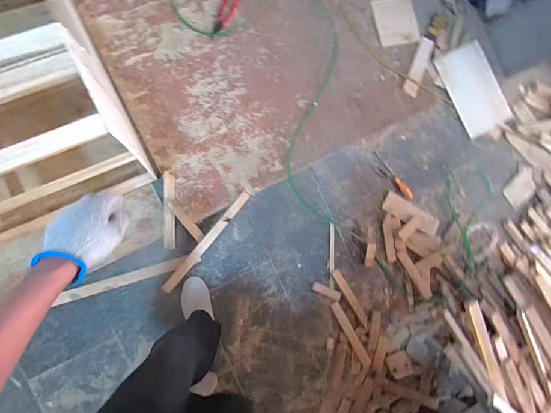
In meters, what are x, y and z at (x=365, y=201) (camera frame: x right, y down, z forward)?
(0.362, -0.018, 1.347)

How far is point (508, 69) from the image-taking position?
56.99 inches

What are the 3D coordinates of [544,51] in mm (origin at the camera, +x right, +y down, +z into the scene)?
(1065, -614, 1321)

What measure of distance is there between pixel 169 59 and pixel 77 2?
1.155 feet

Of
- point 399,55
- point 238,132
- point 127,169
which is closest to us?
point 127,169

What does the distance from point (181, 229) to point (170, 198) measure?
0.114 m

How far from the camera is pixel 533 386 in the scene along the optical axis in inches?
46.37

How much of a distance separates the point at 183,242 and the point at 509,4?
1.561m

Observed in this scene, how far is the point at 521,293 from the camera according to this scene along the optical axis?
124.5cm

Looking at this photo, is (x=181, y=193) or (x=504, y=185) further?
(x=504, y=185)

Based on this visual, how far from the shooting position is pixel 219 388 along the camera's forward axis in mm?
1163

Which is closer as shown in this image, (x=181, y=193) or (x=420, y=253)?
(x=181, y=193)

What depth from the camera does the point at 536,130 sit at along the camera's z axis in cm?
147.3

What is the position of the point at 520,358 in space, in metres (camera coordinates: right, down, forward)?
(0.846, 0.524, 1.150)

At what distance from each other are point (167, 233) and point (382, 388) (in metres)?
0.991

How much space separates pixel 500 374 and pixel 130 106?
1.528 m

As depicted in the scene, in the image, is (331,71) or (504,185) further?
(504,185)

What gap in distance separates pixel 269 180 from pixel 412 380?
3.014 feet

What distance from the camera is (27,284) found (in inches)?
14.87

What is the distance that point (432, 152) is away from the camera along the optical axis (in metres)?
1.409

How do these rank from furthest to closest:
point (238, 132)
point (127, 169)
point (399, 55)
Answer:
1. point (399, 55)
2. point (238, 132)
3. point (127, 169)

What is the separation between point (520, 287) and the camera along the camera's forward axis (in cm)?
123.8

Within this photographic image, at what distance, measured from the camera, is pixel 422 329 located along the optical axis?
1374 millimetres
